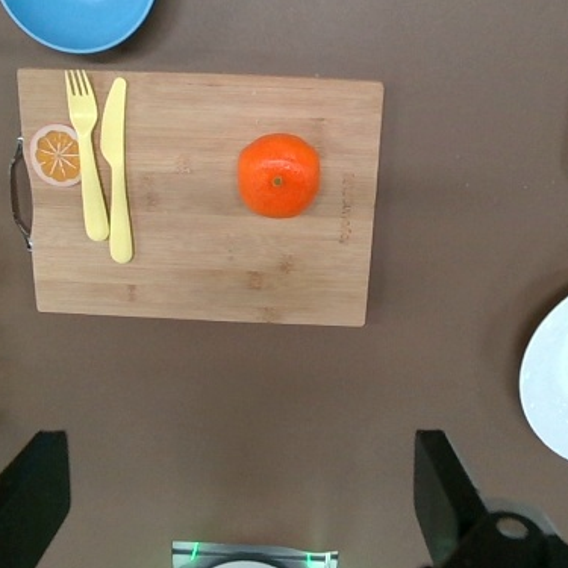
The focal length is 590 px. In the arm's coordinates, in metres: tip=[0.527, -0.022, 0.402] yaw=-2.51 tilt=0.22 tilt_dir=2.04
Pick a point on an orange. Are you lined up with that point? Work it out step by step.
Orange: at (277, 165)
Spot straight below the gripper: (281, 175)
Error right in the image ≈ -0.003 m
Error up in the image ≈ 0.007 m
Image right, in the arm's axes = (cos(yaw), sin(yaw)) = (cos(-2.51), sin(-2.51)) = (-0.807, -0.590)
Image up, in the arm's axes = (-sin(yaw), cos(yaw)) = (0.590, -0.807)
Move = error right × image right + error up × image up = -0.003 × (-0.807, -0.590) + 0.007 × (0.590, -0.807) = (0.007, -0.004) m
New position = tip + move = (0.527, -0.022) + (0.007, -0.004) = (0.534, -0.026) m
Distance to move = √(0.007² + (-0.004)²) = 0.008 m
Lined up (within 0.02 m)? 0.008 < 0.02, so yes
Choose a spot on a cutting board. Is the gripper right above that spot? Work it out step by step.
Cutting board: at (212, 261)
Spot straight below the gripper: (281, 175)
Error right in the image ≈ -0.069 m
Error up in the image ≈ -0.097 m
Image right, in the arm's axes = (cos(yaw), sin(yaw)) = (cos(-2.51), sin(-2.51)) = (-0.807, -0.590)
Image up, in the arm's axes = (-sin(yaw), cos(yaw)) = (0.590, -0.807)
Move = error right × image right + error up × image up = -0.069 × (-0.807, -0.590) + (-0.097) × (0.590, -0.807) = (-0.002, 0.119) m
New position = tip + move = (0.527, -0.022) + (-0.002, 0.119) = (0.525, 0.097) m
Distance to move = √((-0.002)² + 0.119²) = 0.119 m
Lined up (within 0.02 m)? 0.119 ≥ 0.02, so no
